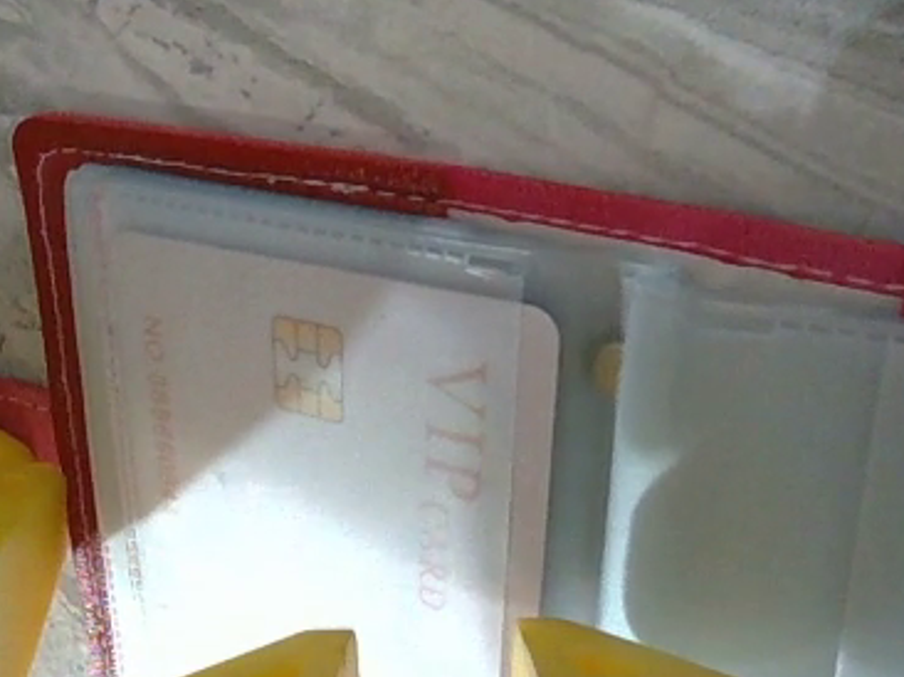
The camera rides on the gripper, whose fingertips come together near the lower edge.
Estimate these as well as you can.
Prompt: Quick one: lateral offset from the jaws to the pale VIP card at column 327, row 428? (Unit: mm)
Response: Left: 12 millimetres

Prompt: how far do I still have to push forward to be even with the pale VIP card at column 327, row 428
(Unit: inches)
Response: 0.9 inches

